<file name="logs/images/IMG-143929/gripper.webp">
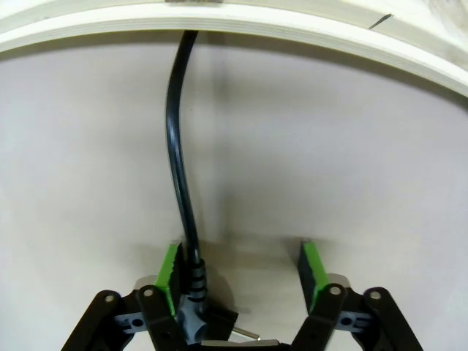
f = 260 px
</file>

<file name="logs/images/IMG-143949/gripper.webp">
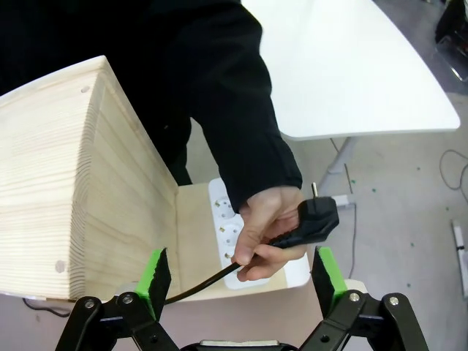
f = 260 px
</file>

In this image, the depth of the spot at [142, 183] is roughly twenty-nine centimetres.
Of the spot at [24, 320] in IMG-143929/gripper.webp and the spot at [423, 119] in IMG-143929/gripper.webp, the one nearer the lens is the spot at [423, 119] in IMG-143929/gripper.webp.
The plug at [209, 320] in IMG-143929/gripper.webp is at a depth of fourteen centimetres.
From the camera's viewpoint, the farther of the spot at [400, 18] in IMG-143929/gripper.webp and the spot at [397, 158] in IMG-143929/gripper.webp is the spot at [397, 158] in IMG-143929/gripper.webp.
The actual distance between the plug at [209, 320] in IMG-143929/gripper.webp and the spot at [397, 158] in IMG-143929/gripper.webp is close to fifteen centimetres.
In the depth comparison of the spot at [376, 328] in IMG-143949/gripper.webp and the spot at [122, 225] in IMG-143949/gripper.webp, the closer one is the spot at [376, 328] in IMG-143949/gripper.webp.
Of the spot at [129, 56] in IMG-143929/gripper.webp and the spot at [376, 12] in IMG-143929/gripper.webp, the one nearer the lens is the spot at [376, 12] in IMG-143929/gripper.webp.
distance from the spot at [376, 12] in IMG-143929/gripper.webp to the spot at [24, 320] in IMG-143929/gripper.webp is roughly thirty-five centimetres
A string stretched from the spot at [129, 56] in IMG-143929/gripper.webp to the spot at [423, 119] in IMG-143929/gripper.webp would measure eighteen centimetres.
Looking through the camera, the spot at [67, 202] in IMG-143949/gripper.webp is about fifteen centimetres away.
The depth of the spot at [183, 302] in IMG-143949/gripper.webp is forty-three centimetres.
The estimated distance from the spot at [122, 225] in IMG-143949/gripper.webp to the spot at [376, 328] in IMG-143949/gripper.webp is twenty-one centimetres.
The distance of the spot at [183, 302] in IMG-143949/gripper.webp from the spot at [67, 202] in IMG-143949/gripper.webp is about thirty-five centimetres.
